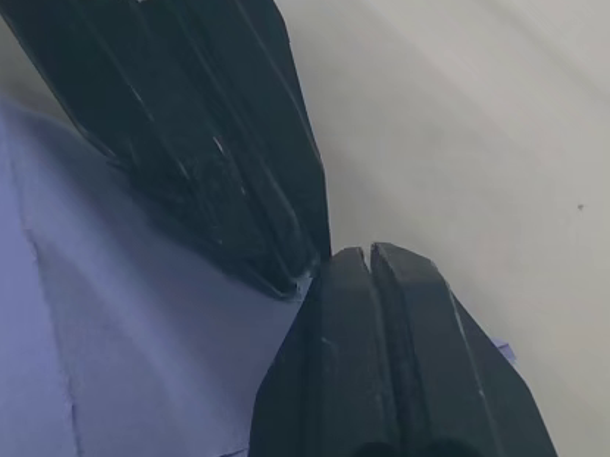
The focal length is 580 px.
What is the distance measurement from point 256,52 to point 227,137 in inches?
0.55

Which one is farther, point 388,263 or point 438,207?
point 438,207

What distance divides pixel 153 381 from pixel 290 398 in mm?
25

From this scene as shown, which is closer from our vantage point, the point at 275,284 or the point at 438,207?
the point at 275,284

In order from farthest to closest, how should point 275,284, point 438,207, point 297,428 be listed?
point 438,207 → point 275,284 → point 297,428

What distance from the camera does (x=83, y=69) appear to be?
85mm

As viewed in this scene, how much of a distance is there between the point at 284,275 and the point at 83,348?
1.20 inches

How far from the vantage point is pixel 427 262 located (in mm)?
81

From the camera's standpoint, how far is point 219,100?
0.287ft

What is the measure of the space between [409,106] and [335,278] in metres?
0.082

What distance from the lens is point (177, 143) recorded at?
86 millimetres

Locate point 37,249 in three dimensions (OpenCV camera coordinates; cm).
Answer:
(-3.8, 0.3, 8.2)

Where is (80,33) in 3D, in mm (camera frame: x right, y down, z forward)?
(-33, -29, 85)

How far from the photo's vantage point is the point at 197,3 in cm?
8.7

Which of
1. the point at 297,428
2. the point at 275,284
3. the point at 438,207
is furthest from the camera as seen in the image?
the point at 438,207

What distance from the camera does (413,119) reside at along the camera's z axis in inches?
5.69

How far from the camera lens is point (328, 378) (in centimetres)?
6.3

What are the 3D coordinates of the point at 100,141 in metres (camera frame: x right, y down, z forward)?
(-0.030, -0.013, 0.085)

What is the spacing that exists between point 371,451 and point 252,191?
0.044 m

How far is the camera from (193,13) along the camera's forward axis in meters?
0.087

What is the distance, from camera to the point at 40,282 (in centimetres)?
8.0

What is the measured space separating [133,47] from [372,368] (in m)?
0.058
